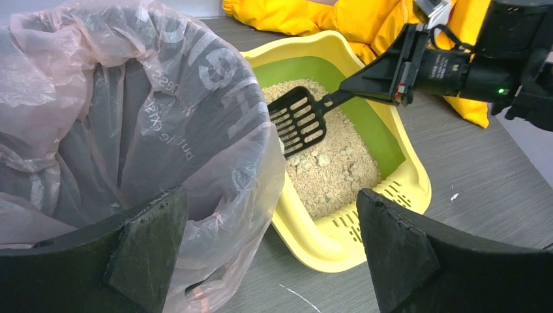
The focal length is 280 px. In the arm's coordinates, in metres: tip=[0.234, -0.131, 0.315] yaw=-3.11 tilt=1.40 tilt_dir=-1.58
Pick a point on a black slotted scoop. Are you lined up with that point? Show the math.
Black slotted scoop: at (296, 111)
Where the gripper would land if lowered vertically: (250, 229)
Offset right in the image ~ 0.087 m
Offset up in the image ~ 0.239 m
Image right, in the arm's axes = (cos(yaw), sin(yaw)) = (cos(-3.11), sin(-3.11)) = (-1.000, -0.032)
Image up, in the arm's axes = (-sin(yaw), cos(yaw)) = (0.032, -1.000)
Move = offset right * image right + offset up * image up = 0.087 * (-1.000, -0.032) + 0.239 * (0.032, -1.000) = (-0.079, -0.242) m
New position = tip + move = (0.234, -0.131) + (-0.079, -0.242) = (0.155, -0.373) m
Distance to move = sqrt((-0.079)**2 + (-0.242)**2) = 0.255 m
Lined up (within 0.02 m)? 0.255 >= 0.02, so no
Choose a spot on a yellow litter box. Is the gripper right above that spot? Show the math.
Yellow litter box: at (315, 58)
Where the gripper would land if lowered vertically: (250, 229)
Offset right in the image ~ 0.126 m
Offset up in the image ~ 0.362 m
Image right, in the arm's axes = (cos(yaw), sin(yaw)) = (cos(-3.11), sin(-3.11)) = (-1.000, -0.032)
Image up, in the arm's axes = (-sin(yaw), cos(yaw)) = (0.032, -1.000)
Move = offset right * image right + offset up * image up = 0.126 * (-1.000, -0.032) + 0.362 * (0.032, -1.000) = (-0.114, -0.366) m
New position = tip + move = (0.234, -0.131) + (-0.114, -0.366) = (0.120, -0.497) m
Distance to move = sqrt((-0.114)**2 + (-0.366)**2) = 0.383 m
Lined up (within 0.02 m)? 0.383 >= 0.02, so no
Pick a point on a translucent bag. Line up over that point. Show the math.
Translucent bag: at (135, 117)
Where the gripper would land if lowered vertically: (250, 229)
Offset right in the image ~ -0.118 m
Offset up in the image ~ 0.121 m
Image right, in the arm's axes = (cos(yaw), sin(yaw)) = (cos(-3.11), sin(-3.11)) = (-1.000, -0.032)
Image up, in the arm's axes = (-sin(yaw), cos(yaw)) = (0.032, -1.000)
Move = offset right * image right + offset up * image up = -0.118 * (-1.000, -0.032) + 0.121 * (0.032, -1.000) = (0.122, -0.117) m
New position = tip + move = (0.234, -0.131) + (0.122, -0.117) = (0.356, -0.248) m
Distance to move = sqrt(0.122**2 + (-0.117)**2) = 0.169 m
Lined up already (within 0.02 m)? 0.169 >= 0.02, so no
